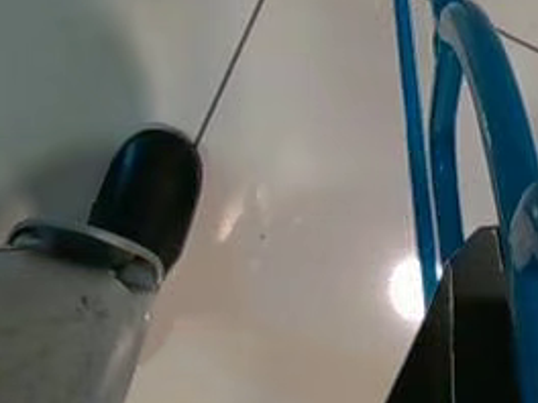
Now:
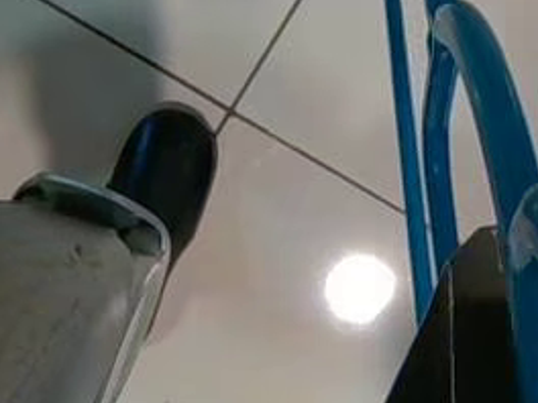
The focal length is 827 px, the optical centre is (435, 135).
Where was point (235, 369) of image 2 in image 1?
[329, 195]
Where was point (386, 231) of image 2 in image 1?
hidden
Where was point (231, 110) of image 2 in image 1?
out of view
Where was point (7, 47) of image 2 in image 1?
out of view
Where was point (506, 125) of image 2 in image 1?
on the gripper
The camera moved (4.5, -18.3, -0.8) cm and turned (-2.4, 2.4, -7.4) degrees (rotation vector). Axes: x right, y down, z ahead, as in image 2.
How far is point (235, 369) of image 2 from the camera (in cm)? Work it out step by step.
Same point in image 1: (329, 195)
Lens distortion: small
With the camera's turn undone = (329, 195) rotated by (2.4, -2.4, 7.4) degrees = (289, 144)
Disparity in y = 144 - 369 = -225 px
Pixels from centre = 144 - 135 = 9 px
Depth = (focal length × move down - pixels from centre × move ahead) / disparity = (827 × (-18.3) - 9 × (-0.8)) / (-225) = (-15134.1 - (-7.2)) / (-225) = -15126.9 / (-225) = 67.2 cm
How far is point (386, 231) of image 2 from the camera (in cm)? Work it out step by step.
Same point in image 1: hidden, so can't triangulate
Estimated depth ≈ 67.5 cm
